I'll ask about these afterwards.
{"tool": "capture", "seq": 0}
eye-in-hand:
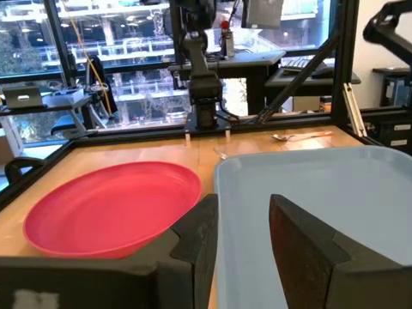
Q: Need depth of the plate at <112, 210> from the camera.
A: Roughly 44.6cm from the viewpoint.
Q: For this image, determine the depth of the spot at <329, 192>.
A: Close to 43.3cm.
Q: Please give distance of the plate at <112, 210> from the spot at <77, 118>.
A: It comes to 201.4cm.
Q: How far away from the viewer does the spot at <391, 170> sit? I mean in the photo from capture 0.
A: Depth: 47.7cm.
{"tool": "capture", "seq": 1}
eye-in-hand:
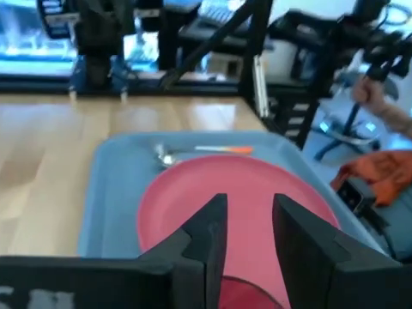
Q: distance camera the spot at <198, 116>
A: Around 63.5cm.
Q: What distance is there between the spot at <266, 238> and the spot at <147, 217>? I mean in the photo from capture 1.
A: It comes to 15.1cm.
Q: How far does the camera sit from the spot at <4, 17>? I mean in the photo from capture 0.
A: It's about 273.2cm away.
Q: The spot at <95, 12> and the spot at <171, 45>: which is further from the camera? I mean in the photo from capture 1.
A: The spot at <171, 45> is the more distant one.
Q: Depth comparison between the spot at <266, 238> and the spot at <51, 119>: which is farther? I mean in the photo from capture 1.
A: The spot at <51, 119>, by depth.
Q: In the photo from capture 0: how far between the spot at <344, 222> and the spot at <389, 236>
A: About 5.2cm.
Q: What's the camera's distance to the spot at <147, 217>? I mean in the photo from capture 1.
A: I'd say 33.0cm.
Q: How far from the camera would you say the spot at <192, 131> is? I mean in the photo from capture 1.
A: Approximately 53.2cm.
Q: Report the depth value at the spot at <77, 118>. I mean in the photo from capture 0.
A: That's 222.5cm.
